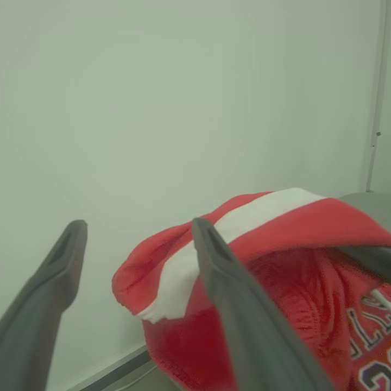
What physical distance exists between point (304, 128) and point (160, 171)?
2.437 ft

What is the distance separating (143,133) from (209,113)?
229 millimetres

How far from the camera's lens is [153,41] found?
593 mm

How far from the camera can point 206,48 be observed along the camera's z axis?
703 mm

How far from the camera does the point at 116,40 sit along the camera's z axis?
1.747ft

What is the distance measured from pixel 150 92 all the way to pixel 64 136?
232 mm

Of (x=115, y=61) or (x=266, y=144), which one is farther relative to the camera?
(x=266, y=144)

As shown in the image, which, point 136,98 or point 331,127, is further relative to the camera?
point 331,127

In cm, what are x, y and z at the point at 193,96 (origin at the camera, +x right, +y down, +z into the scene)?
(-0.6, -25.8, 71.3)

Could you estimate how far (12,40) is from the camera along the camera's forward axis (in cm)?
39.9

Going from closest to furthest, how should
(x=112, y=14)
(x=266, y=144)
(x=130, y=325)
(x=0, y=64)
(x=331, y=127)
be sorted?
(x=0, y=64), (x=112, y=14), (x=130, y=325), (x=266, y=144), (x=331, y=127)

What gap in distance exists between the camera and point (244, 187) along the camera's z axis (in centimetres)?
98.0

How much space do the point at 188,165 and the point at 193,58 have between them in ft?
0.89

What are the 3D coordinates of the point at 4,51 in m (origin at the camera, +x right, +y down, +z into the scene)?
(-0.316, -0.245, 0.394)

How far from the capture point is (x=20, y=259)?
47.6 cm

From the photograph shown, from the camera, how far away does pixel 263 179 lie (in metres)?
1.05

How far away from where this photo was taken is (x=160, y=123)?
0.66m

